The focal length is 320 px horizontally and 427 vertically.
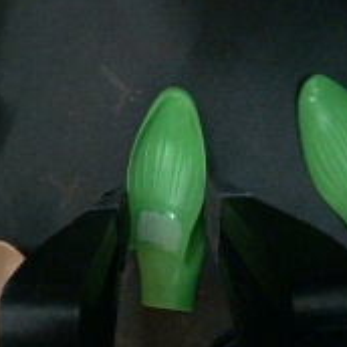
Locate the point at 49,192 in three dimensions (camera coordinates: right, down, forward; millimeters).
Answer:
(-68, 8, 169)

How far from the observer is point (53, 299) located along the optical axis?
70 millimetres

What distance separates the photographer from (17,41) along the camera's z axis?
0.571 ft

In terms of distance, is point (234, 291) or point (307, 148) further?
point (307, 148)

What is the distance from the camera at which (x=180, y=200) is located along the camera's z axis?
5.28 inches

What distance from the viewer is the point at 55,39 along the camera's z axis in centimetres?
17.1

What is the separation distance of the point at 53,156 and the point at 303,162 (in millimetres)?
128

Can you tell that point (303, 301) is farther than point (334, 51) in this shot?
No

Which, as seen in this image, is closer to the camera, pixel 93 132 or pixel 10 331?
pixel 10 331

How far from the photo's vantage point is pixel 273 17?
158 mm

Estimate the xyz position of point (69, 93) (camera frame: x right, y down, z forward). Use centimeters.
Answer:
(-5.7, -3.3, 16.9)

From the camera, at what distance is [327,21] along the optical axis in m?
0.155

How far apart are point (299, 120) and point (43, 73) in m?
0.136

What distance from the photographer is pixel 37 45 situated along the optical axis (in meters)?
0.172

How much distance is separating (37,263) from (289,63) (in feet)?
0.435

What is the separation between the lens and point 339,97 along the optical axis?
147 mm

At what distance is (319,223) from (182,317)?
74mm
